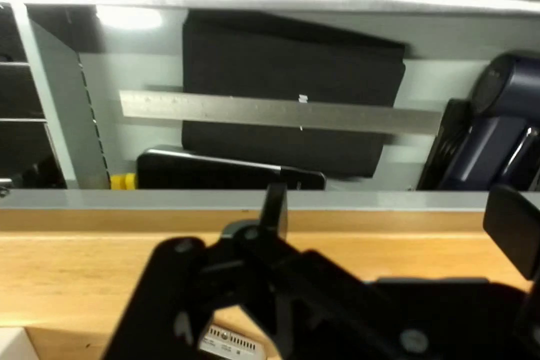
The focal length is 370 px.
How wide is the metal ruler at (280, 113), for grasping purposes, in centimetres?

2.5

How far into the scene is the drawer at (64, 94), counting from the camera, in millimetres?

345

